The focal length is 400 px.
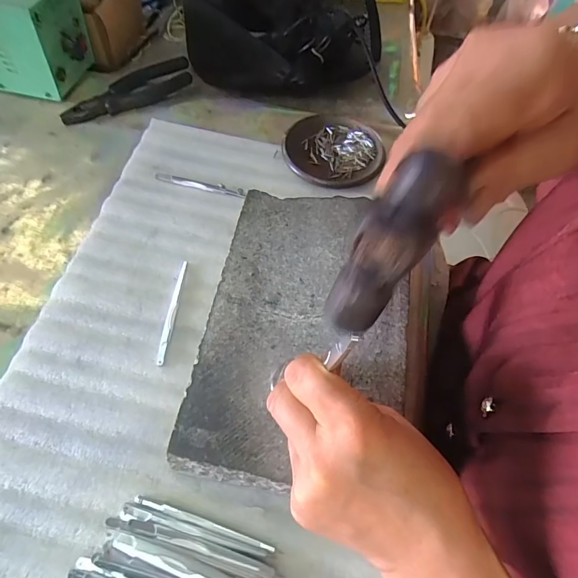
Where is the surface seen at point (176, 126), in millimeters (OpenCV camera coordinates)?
(-133, -192, 469)

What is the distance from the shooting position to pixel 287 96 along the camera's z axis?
0.531 m

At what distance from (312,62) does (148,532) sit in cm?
54.1

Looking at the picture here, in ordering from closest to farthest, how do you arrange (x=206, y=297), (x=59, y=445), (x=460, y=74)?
(x=460, y=74), (x=59, y=445), (x=206, y=297)

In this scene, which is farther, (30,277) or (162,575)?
(30,277)

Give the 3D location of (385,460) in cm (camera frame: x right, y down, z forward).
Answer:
(4.2, 7.5, 17.2)

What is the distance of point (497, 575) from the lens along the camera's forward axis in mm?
180

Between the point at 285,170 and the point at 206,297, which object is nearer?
the point at 206,297

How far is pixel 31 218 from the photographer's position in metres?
0.404

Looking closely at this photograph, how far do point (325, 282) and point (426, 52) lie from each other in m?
0.917

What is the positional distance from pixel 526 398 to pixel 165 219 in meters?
0.347

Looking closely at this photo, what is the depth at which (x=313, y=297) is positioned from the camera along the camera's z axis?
1.018 feet

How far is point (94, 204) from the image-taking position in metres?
0.415

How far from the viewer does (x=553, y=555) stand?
0.190 meters

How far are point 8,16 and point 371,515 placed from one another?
561 mm

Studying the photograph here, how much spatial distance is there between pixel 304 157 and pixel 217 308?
23.2 cm

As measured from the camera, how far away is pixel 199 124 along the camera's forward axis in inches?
18.57

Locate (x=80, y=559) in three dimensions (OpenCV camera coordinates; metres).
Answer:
(-0.139, 0.180, 0.263)

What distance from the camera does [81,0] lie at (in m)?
0.477

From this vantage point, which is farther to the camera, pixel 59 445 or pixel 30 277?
pixel 30 277

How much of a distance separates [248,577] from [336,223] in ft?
0.897

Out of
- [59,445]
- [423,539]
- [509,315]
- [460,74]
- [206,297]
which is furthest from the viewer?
[206,297]

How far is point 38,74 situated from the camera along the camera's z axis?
1.522ft
